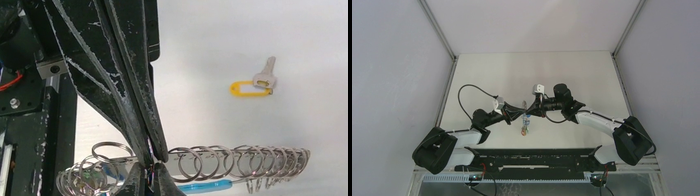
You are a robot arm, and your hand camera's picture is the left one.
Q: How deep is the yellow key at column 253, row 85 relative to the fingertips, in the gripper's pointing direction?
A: 189mm
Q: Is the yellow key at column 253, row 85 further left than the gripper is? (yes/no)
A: no
